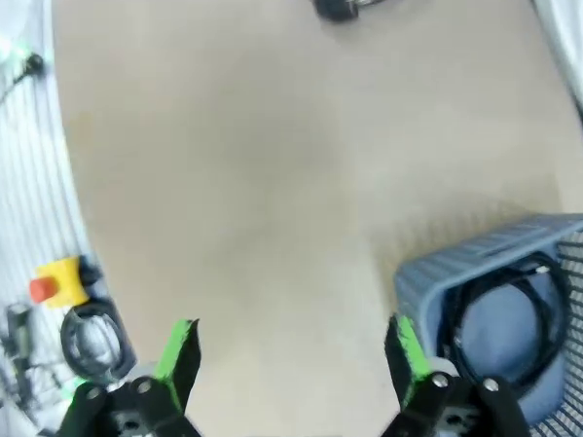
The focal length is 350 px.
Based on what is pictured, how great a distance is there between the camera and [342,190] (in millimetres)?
342

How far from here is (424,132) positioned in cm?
33.3

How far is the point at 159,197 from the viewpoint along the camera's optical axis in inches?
13.92

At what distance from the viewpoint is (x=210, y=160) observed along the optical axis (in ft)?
1.141

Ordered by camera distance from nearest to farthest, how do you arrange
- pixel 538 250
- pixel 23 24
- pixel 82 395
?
pixel 82 395 < pixel 538 250 < pixel 23 24

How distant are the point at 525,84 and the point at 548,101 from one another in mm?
38

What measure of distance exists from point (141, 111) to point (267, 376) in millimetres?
320

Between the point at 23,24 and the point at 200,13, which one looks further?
the point at 23,24

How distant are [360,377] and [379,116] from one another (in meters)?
0.275

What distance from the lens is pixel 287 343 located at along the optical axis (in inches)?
13.96

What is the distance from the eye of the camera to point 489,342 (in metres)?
0.338

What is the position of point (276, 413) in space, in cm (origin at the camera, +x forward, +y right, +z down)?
(36.0, -1.7, 22.2)

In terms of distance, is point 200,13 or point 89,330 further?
point 89,330

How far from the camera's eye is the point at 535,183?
1.074ft

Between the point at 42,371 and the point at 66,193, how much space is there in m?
0.361

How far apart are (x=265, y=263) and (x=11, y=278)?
0.562 m

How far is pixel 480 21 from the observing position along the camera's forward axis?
1.045 feet

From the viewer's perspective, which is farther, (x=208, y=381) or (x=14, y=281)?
(x=14, y=281)

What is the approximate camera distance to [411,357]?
0.101 m

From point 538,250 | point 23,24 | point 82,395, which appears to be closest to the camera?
point 82,395

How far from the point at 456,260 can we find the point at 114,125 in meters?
0.372

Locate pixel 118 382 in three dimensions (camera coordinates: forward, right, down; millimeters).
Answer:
(491, -288, 269)

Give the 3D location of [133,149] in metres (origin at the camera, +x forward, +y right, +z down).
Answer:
(0.352, -0.171, -0.076)
